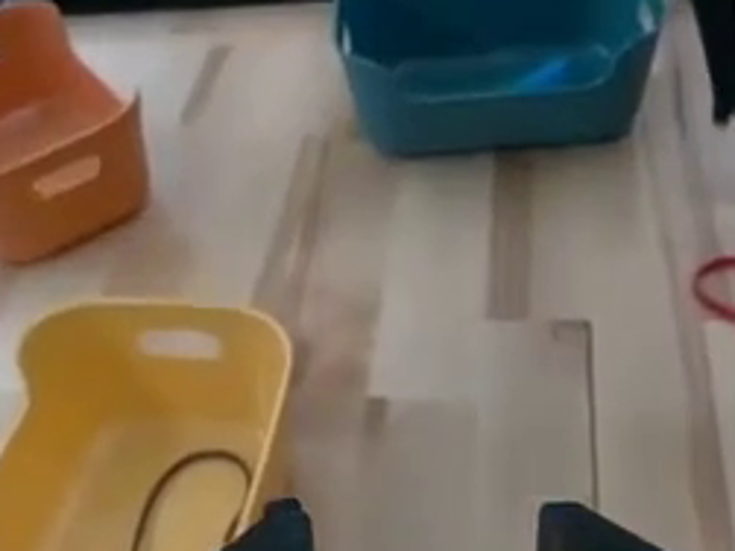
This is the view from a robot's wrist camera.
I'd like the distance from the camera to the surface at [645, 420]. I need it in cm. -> ~35.0 centimeters
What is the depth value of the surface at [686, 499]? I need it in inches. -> ~12.7 inches
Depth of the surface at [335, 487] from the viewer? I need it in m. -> ~0.343 meters
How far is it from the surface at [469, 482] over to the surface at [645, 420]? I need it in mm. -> ~70 millimeters
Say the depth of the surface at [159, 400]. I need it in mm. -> ~362 millimeters
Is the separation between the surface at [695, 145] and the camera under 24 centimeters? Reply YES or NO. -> NO
